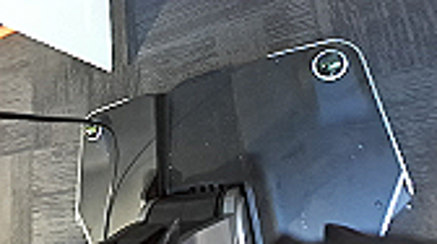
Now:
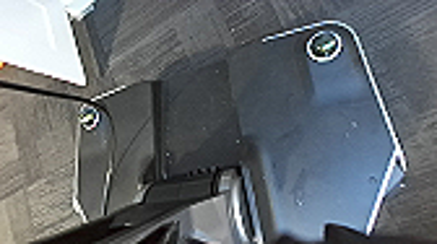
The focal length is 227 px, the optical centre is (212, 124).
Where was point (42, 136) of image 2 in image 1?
[58, 106]
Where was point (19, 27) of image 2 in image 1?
out of view
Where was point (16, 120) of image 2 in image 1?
[39, 85]
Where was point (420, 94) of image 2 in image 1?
out of view
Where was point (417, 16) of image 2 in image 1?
out of view
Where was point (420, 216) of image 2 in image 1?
out of view
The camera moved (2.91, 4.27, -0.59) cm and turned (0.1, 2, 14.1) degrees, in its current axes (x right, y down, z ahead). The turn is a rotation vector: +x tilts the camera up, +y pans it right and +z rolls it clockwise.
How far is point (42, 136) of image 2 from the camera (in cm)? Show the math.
Same point in image 1: (58, 106)
Lens distortion: small
Without the rotation = (58, 106) rotated by (-0.1, -2, -14.1) degrees = (47, 146)
Disparity in y = 146 − 136 = 10 px
Pixels from centre = 146 − 124 = 22 px
Depth = (focal length × move down − pixels from centre × move ahead) / disparity = (227 × 4.27 − 22 × (-0.59)) / 10 = (969.29 − (-12.98)) / 10 = 982.27 / 10 = 98.2 cm
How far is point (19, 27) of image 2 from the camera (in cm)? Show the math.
Same point in image 1: out of view, so can't triangulate
Depth by eye ≈ 68.1 cm
